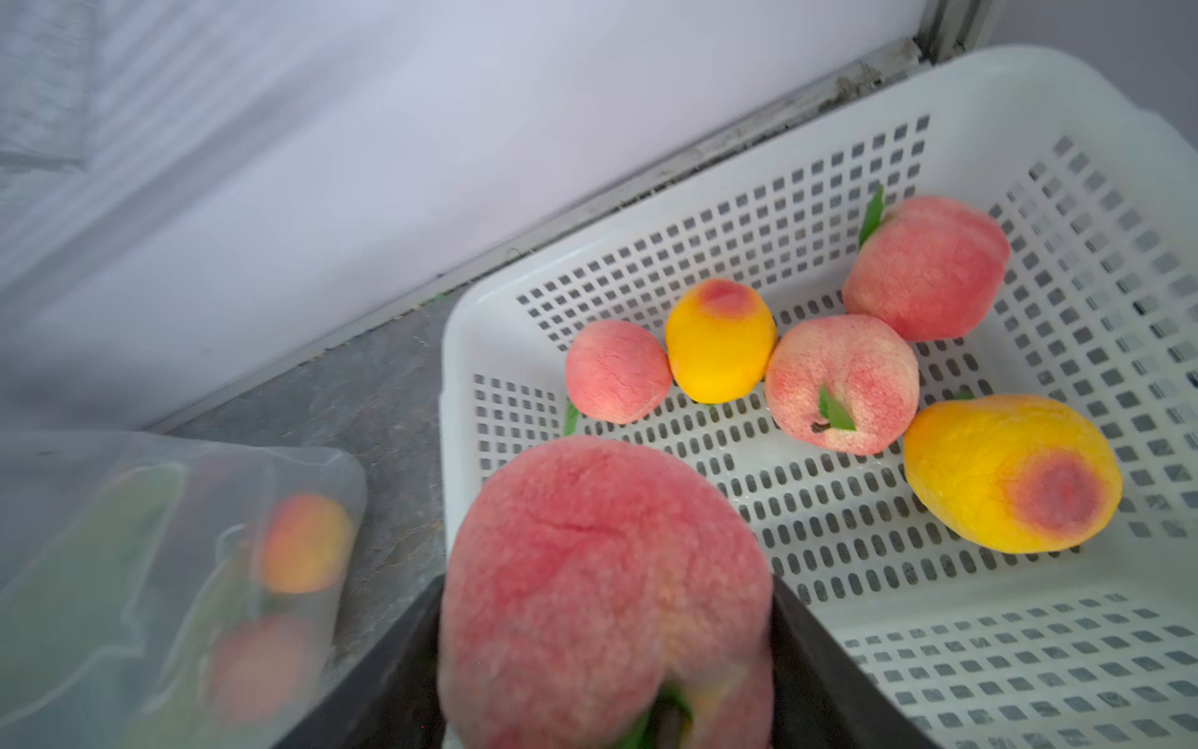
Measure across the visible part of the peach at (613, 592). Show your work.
True size ≈ 5.9 cm
Edge pixels: (444, 592), (771, 592)
Apparent size = 771 − 444 = 327 px
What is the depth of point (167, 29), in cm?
23.6
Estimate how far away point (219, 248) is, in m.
0.367
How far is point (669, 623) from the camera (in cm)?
6.8
